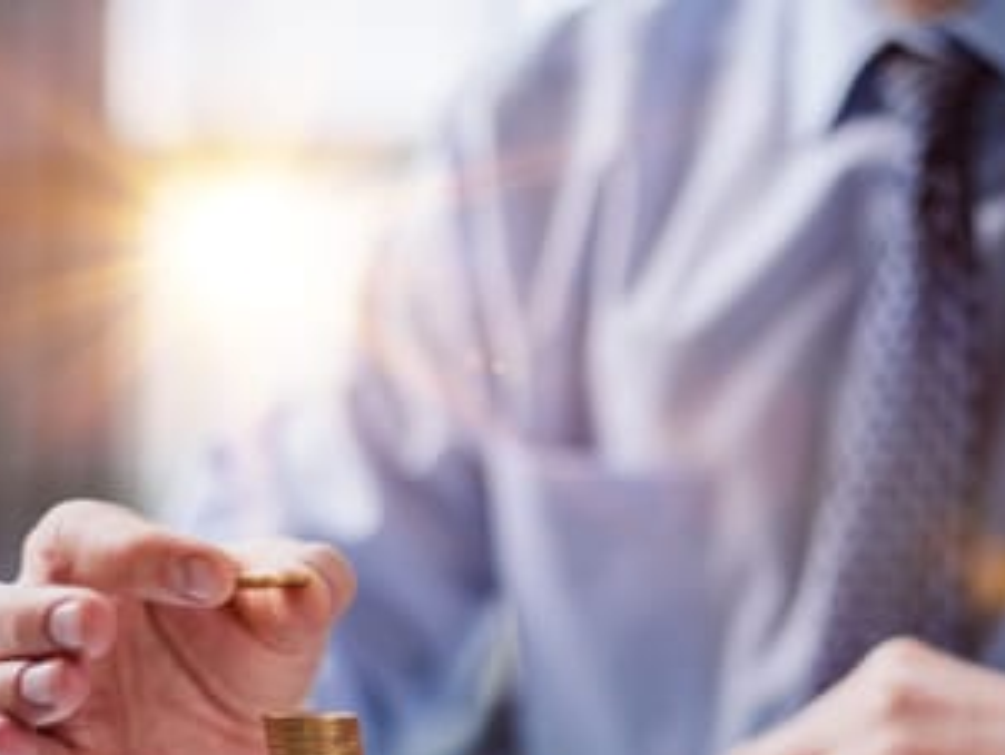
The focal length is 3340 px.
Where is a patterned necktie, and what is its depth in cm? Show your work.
Position in the image: (909, 392)
Edge pixels: (836, 679), (949, 58)
Apparent size = √((949 - 836)² + (679 - 58)²) = 631 px
Actual size ≈ 25.0 cm
Depth = focal length · actual size / apparent size = 3340 · 25.0 / 631 = 132.3 cm
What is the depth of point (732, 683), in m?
1.456
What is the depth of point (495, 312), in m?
1.561
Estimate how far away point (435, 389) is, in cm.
156.4
